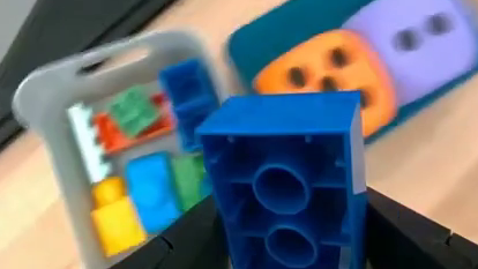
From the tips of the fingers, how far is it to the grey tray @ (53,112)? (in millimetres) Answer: about 236 mm
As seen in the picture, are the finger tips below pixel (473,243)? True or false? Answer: false
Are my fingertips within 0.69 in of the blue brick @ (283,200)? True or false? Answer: false
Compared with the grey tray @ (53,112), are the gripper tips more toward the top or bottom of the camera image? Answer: bottom
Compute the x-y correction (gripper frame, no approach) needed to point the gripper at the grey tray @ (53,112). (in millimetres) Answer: 160 mm left; 25 mm down
